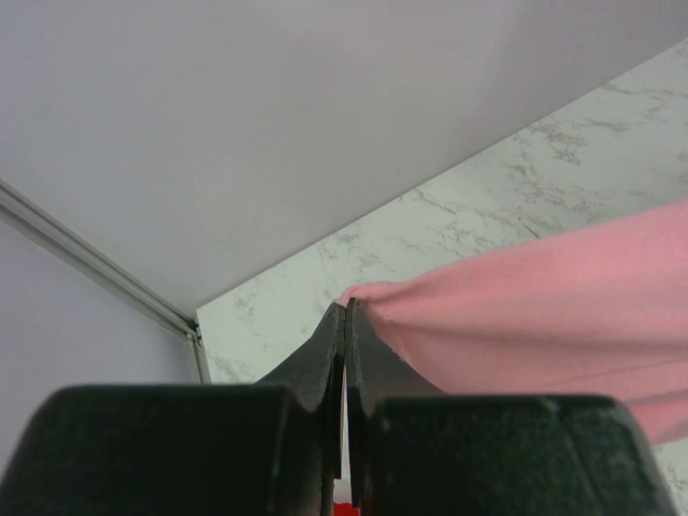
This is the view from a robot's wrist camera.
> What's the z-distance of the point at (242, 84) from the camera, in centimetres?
54.4 centimetres
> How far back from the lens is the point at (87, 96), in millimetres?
481 millimetres
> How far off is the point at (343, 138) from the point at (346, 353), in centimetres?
60.7 centimetres
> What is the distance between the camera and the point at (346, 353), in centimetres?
10.0 centimetres
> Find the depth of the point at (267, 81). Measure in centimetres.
55.3 centimetres
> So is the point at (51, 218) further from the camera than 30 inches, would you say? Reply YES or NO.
NO
